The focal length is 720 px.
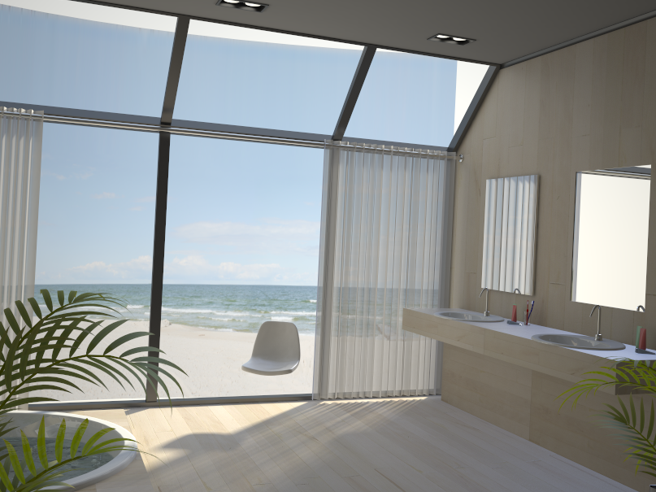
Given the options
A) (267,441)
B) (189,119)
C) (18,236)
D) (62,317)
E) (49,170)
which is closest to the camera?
(62,317)

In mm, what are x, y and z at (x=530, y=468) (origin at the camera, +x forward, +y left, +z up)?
(4338, -1215, -1336)

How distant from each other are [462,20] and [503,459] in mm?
2780

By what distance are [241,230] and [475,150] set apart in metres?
10.4

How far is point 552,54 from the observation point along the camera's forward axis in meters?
5.06

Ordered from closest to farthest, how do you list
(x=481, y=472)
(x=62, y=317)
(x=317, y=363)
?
1. (x=62, y=317)
2. (x=481, y=472)
3. (x=317, y=363)

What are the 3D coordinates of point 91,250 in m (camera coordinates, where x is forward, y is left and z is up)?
(15.01, 4.91, -0.08)

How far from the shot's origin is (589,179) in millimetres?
4666

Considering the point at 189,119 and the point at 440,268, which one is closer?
the point at 440,268

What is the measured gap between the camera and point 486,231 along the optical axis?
5.72 metres

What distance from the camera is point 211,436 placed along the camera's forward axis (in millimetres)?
4721

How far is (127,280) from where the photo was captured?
50.2 feet

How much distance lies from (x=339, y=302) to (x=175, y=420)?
157cm

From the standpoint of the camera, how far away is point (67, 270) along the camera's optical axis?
1484 cm

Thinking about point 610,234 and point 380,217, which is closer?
point 610,234

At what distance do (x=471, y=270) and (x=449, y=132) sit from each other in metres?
10.7

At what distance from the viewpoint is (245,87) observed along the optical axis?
1580 centimetres

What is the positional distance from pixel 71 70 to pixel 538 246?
483 inches

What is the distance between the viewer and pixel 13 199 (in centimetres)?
496

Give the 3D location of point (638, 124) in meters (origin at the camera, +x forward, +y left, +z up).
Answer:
(4.28, -1.86, 0.73)

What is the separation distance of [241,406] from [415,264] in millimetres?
1814

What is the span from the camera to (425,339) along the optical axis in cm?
607

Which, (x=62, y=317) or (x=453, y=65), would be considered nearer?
(x=62, y=317)
